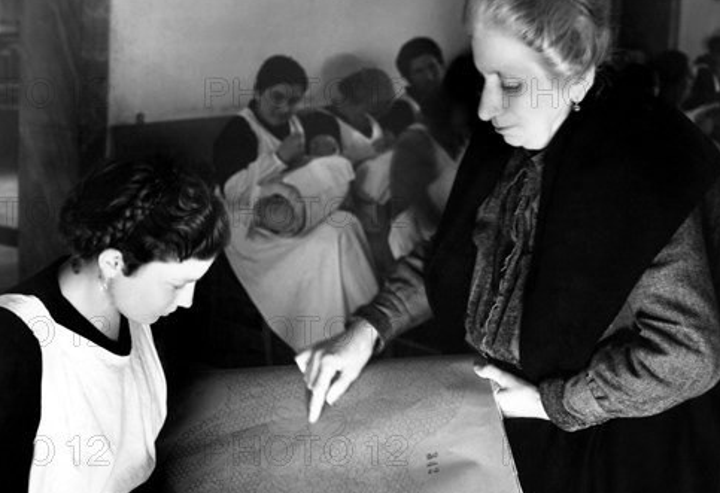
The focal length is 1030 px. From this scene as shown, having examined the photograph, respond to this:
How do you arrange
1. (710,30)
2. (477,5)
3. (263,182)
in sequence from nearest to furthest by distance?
(477,5), (263,182), (710,30)

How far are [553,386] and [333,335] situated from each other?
1.81 feet

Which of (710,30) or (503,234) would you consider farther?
(710,30)

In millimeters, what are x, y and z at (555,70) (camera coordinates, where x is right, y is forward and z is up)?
(382, 2017, 344)

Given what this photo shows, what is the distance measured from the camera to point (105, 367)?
1970 mm

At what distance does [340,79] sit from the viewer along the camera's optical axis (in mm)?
2443

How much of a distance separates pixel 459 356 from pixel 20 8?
3.87 ft

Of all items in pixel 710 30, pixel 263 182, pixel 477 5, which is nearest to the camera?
pixel 477 5

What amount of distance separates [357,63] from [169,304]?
0.81 metres

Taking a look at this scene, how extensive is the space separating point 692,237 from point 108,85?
1240 mm

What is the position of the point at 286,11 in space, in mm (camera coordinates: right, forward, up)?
(-165, 2325, 532)

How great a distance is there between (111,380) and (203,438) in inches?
8.8

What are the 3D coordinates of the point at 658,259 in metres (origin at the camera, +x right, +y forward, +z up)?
(0.59, 2.03, -0.03)

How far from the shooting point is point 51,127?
2.11 metres

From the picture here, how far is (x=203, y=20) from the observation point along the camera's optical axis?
2243mm

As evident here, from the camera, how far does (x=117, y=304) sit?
76.9 inches

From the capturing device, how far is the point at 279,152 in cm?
240

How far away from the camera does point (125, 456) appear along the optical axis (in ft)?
6.66

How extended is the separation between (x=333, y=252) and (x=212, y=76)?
517mm

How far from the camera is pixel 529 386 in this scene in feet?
7.20

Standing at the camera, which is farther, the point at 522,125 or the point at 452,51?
the point at 452,51

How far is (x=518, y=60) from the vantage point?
6.60 ft

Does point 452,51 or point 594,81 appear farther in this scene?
point 452,51
